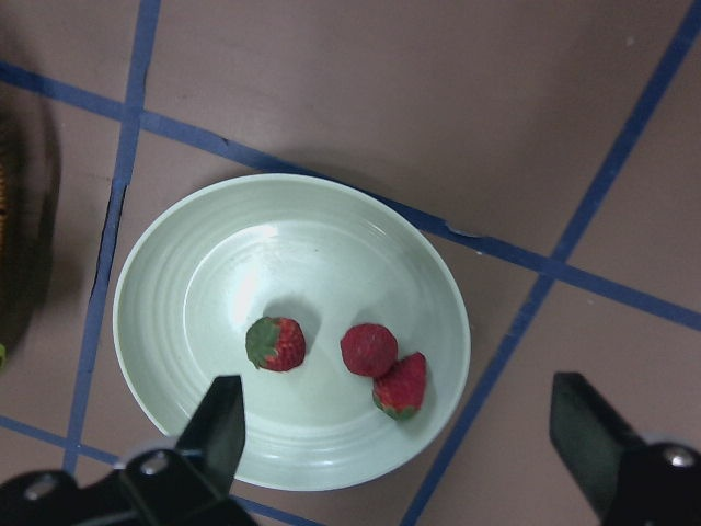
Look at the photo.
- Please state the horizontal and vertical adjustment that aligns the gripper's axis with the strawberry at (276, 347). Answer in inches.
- Go 2.3 in left and 1.2 in down.
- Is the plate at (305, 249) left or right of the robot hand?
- Left, no doubt.
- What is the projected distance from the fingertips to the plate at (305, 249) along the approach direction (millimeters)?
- Something like 123 mm.
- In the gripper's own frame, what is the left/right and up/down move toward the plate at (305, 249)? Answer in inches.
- It's 1.7 in left and 0.8 in up in the gripper's frame.
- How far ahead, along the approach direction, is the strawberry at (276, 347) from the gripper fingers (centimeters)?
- Still 10.6 cm.
